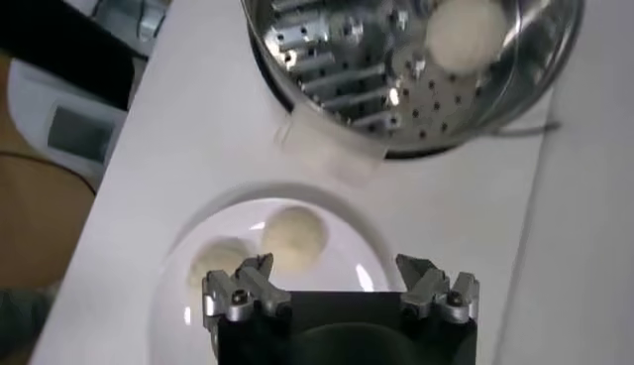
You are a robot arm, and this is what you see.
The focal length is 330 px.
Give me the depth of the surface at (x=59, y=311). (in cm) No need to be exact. 41 centimetres
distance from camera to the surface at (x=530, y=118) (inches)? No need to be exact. 20 inches
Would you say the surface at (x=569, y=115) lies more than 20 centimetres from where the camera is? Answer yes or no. Yes
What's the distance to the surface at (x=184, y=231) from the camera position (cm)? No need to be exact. 44 centimetres
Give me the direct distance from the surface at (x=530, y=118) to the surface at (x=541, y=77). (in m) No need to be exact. 0.26 metres
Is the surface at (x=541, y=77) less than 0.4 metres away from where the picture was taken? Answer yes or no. Yes
